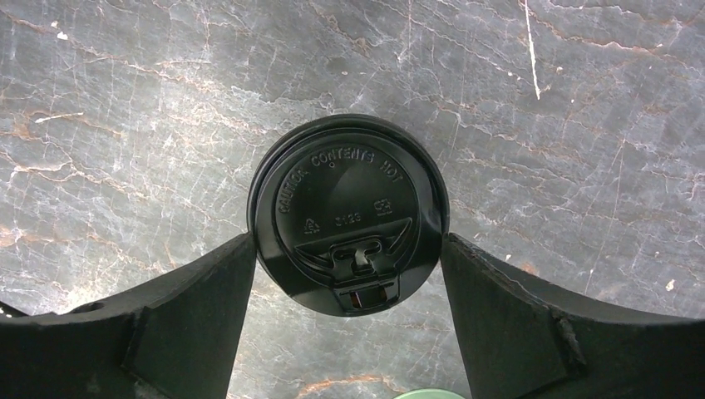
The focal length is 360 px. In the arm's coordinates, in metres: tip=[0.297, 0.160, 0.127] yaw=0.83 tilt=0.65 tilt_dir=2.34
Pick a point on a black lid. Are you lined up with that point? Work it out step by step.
Black lid: pixel (348, 199)
Spot straight below the gripper: (346, 241)
Offset right in the picture ≈ 0.001 m
Offset up in the picture ≈ 0.018 m
Picture right, in the arm's axes = (cos(yaw), sin(yaw)) = (cos(0.83), sin(0.83)) = (0.675, 0.738)
Picture up, in the arm's axes = (-sin(yaw), cos(yaw)) = (-0.738, 0.675)
Move = offset right * picture right + offset up * picture up = 0.001 * (0.675, 0.738) + 0.018 * (-0.738, 0.675) = (-0.013, 0.013) m
Target = tip + move = (0.297, 0.160) + (-0.013, 0.013) = (0.284, 0.173) m
Length of the move = sqrt((-0.013)^2 + 0.013^2) = 0.018 m
Lined up (within 0.02 m)? 0.018 < 0.02, so yes
